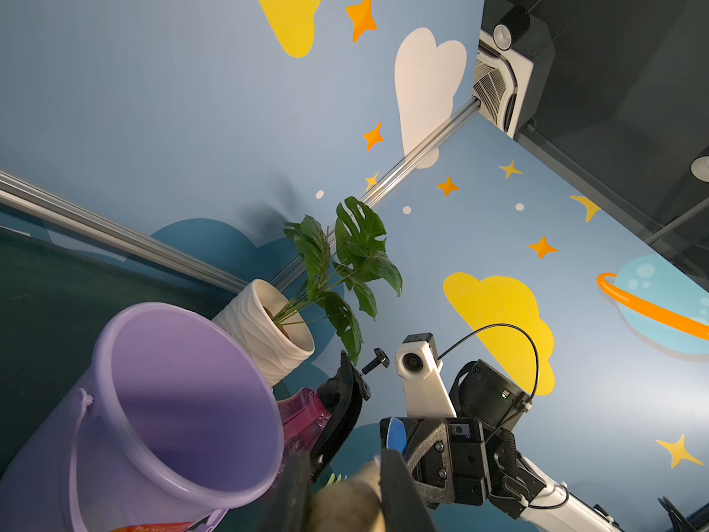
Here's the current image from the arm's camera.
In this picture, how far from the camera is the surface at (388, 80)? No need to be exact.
The camera is 66 cm from the surface at (388, 80).
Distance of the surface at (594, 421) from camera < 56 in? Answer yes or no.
Yes
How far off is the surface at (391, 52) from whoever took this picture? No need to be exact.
Approximately 62 cm.
